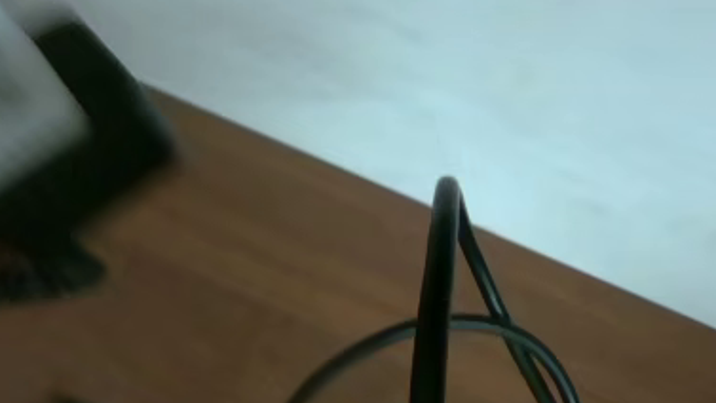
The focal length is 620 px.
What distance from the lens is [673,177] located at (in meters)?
0.41

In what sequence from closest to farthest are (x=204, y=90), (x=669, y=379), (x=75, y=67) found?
(x=75, y=67) → (x=669, y=379) → (x=204, y=90)

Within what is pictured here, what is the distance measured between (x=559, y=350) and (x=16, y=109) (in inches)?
18.98

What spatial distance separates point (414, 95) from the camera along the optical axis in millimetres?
464

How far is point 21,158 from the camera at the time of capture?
0.416 ft

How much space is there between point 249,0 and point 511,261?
1.029 ft

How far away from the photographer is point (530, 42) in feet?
1.23

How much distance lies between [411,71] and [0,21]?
1.079ft

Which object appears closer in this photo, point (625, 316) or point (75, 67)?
point (75, 67)

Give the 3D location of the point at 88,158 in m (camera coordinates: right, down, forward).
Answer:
(-0.055, -0.009, 0.135)

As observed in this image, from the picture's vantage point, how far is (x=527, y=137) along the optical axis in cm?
44.4

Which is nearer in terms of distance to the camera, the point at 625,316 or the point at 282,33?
the point at 282,33

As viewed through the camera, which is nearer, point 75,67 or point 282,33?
point 75,67

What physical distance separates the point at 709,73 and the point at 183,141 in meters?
0.45

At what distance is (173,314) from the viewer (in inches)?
20.43

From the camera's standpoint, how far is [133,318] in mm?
517

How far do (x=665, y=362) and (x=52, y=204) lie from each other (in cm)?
52.9

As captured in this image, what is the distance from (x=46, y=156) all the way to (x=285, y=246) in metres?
0.43

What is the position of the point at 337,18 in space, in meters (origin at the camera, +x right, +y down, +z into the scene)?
(-0.013, -0.128, 0.436)

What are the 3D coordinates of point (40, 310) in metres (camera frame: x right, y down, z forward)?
(-0.248, 0.087, 0.516)

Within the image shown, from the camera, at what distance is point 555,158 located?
45.0cm

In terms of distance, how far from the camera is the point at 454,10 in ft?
1.26

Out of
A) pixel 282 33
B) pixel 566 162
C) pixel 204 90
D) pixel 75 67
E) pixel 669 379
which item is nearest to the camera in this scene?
pixel 75 67
